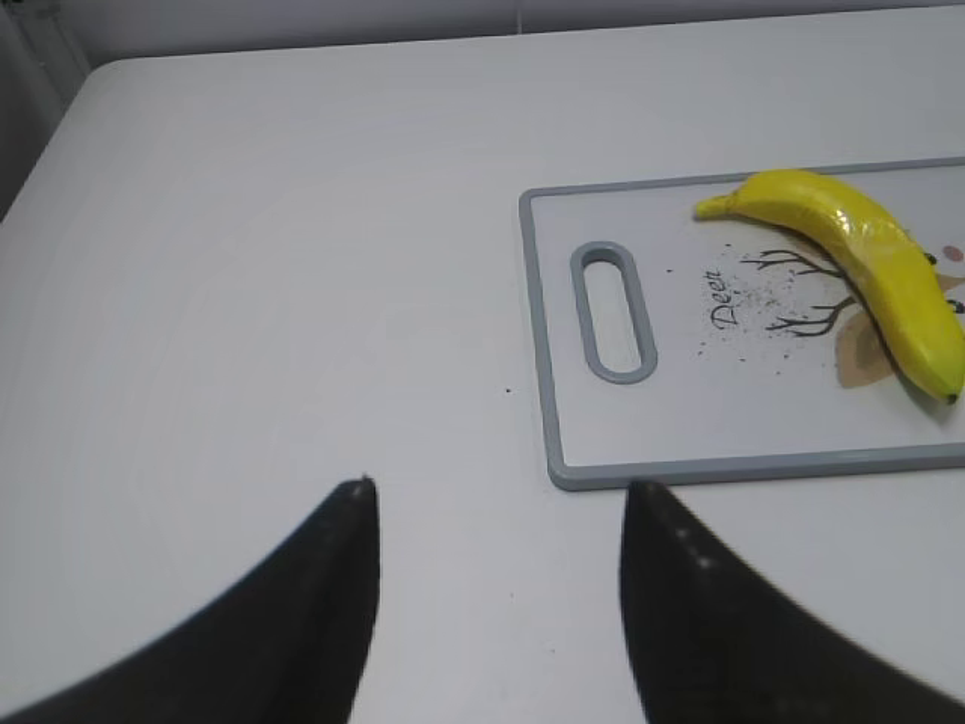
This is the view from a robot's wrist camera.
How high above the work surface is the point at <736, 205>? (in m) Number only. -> 0.019
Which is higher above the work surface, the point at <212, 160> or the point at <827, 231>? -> point at <827, 231>
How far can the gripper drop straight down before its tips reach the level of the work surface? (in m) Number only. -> 0.226
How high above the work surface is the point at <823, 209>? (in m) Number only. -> 0.035
